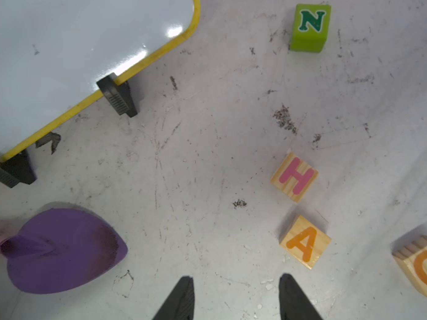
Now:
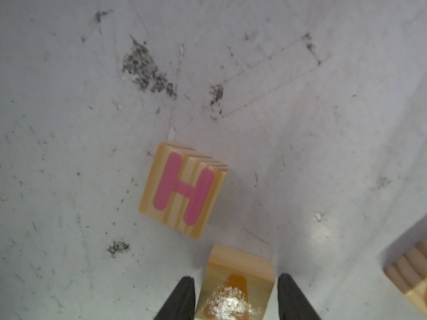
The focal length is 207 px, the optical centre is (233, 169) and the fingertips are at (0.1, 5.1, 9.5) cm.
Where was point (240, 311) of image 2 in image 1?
[307, 250]
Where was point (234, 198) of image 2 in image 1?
[314, 191]
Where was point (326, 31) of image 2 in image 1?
[375, 124]
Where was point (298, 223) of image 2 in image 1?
[346, 214]
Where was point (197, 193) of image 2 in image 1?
[303, 179]
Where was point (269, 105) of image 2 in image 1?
[342, 149]
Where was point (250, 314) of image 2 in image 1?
[312, 254]
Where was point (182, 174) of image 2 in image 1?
[298, 168]
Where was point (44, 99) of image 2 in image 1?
[228, 118]
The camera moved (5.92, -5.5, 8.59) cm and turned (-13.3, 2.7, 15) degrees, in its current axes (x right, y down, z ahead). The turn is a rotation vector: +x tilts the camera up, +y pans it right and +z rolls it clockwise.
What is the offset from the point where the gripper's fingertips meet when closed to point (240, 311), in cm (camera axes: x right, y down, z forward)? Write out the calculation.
In image 1: (307, 250)
Lens distortion: small
Corrected for the turn = (307, 250) rotated by (13.3, -2.7, -15) degrees = (304, 179)
Disparity in y = 179 − 311 = -132 px
Pixels from centre = 179 − 169 = 10 px
Depth = (focal length × move down − pixels from centre × move ahead) ÷ disparity = (207 × (-5.5) − 10 × 8.59) ÷ (-132) = (-1138.5 − 85.9) ÷ (-132) = -1224.4 ÷ (-132) = 9.3 cm
Right of the camera ≈ 0.3 cm
Down from the camera ≈ 6.0 cm
From the fingertips = (right, down, depth) − fingertips = (0.3, 6.0, 9.3) − (0.1, 5.1, 9.5) = (0.2, 0.9, -0.2) cm
Between the fingers? yes
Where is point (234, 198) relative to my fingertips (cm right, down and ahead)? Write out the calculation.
In image 1: (314, 191)
Lens distortion: small
Corrected for the turn = (314, 191) rotated by (13.3, -2.7, -15) degrees = (301, 123)
Disparity in y = 123 − 198 = -75 px
Pixels from centre = 123 − 169 = -46 px
Depth = (focal length × move down − pixels from centre × move ahead) ÷ disparity = (207 × (-5.5) − (-46) × 8.59) ÷ (-75) = (-1138.5 − (-395.14)) ÷ (-75) = -743.36 ÷ (-75) = 9.9 cm
Right of the camera = (x − centre x) × depth ÷ focal length = (234 − 233) × 9.9 ÷ 207 = 0.0 cm
Down from the camera = (y − centre y) × depth ÷ focal length = (198 − 169) × 9.9 ÷ 207 = 1.4 cm
From the fingertips = (right, down, depth) − fingertips = (0.0, 1.4, 9.9) − (0.1, 5.1, 9.5) = (-0.1, -3.7, 0.4) cm
Between the fingers? no
